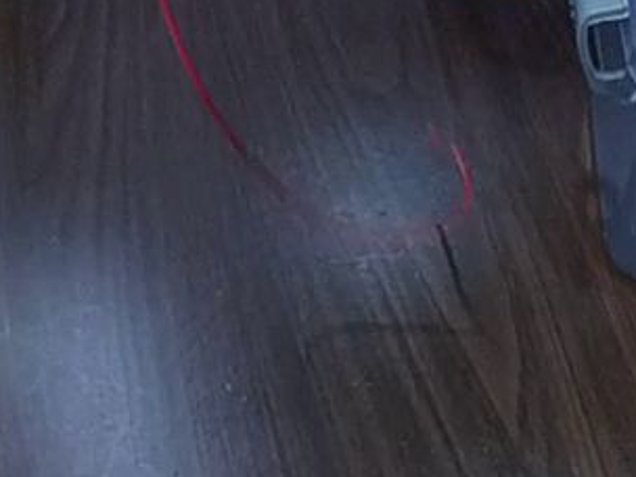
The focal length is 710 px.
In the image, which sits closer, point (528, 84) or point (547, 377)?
point (547, 377)

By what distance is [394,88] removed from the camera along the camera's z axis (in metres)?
0.354

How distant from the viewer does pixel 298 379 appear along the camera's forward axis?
11.27 inches

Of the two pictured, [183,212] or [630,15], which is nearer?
[630,15]

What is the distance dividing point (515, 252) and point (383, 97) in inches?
4.20

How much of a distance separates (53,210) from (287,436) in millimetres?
171

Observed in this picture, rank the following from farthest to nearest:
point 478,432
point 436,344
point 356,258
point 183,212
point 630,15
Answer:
point 183,212 > point 356,258 > point 436,344 > point 478,432 > point 630,15

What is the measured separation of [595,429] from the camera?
10.14 inches

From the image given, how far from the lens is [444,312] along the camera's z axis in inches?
11.48

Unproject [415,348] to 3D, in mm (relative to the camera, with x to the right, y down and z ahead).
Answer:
(40, 45, 286)

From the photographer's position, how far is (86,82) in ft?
1.276

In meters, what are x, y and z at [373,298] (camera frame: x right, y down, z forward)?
(0.024, 0.025, 0.300)

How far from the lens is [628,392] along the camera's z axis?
0.863ft

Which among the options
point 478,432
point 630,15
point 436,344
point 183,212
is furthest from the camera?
point 183,212

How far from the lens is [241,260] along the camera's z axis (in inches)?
12.51

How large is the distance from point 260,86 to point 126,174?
0.082 meters

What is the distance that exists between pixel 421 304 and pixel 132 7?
0.263 metres

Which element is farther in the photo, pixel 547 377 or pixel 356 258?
pixel 356 258

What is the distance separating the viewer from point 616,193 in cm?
26.6

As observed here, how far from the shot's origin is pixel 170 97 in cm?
37.3

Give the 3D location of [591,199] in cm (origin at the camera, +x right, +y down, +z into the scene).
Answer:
(12.4, -1.9, 30.8)

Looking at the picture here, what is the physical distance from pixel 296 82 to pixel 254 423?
0.177m

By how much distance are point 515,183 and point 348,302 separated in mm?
95
